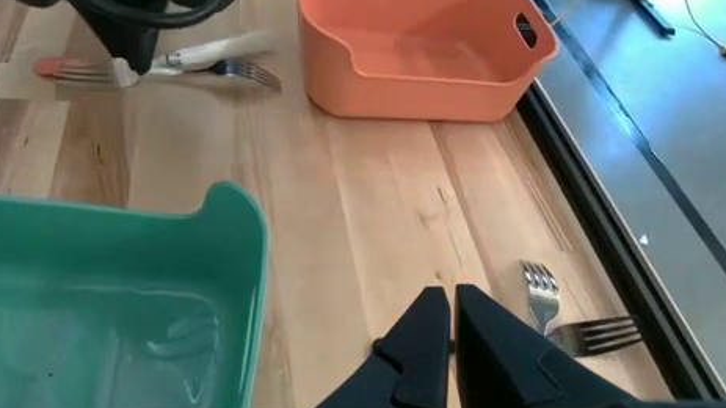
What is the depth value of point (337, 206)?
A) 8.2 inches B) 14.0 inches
B)
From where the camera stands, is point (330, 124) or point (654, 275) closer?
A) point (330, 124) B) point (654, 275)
B)
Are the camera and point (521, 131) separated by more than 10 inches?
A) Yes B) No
A)
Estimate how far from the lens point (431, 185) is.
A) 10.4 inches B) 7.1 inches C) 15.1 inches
C)
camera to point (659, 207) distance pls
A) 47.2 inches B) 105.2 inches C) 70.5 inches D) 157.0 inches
C)
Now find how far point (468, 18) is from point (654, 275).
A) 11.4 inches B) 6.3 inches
A)
